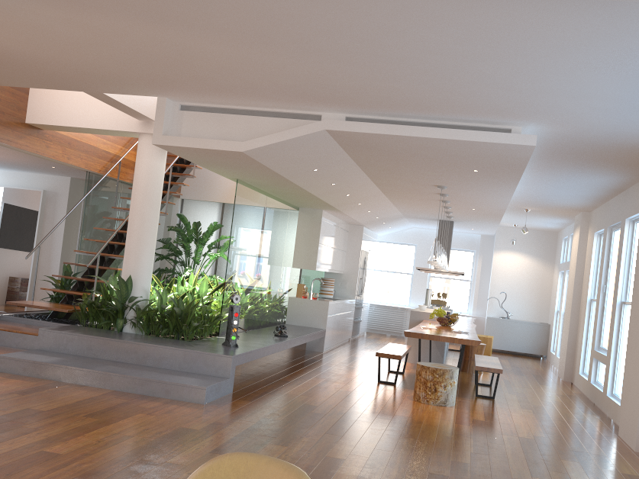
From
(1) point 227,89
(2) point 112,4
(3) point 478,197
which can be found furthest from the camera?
(3) point 478,197

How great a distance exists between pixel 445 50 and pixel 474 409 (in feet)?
14.3

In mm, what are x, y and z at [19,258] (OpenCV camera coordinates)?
(-4937, 325, 11352)

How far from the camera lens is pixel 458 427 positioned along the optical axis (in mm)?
6141

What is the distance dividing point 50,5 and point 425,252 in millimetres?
12148

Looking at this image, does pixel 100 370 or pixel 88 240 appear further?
pixel 88 240

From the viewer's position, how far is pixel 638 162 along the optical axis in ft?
21.4

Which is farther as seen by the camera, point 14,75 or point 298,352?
point 298,352

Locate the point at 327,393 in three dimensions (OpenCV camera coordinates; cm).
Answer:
(9, 164, 713)

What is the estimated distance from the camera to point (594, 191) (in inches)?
336

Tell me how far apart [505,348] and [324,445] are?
9.91 metres

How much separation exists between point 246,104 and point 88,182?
417 cm

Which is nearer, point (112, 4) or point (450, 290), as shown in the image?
point (112, 4)

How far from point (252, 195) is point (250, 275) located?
3.51 feet

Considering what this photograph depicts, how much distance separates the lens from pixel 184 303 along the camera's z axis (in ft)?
27.0

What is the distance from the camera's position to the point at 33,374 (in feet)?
20.8

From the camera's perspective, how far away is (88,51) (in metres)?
5.14

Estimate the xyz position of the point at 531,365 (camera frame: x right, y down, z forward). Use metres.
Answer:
(3.91, 2.33, 12.28)

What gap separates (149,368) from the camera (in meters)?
6.58

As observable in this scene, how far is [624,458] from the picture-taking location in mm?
5629

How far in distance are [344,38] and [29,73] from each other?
10.9ft

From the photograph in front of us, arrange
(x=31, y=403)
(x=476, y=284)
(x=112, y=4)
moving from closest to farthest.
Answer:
(x=112, y=4), (x=31, y=403), (x=476, y=284)

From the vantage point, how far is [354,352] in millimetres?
11186
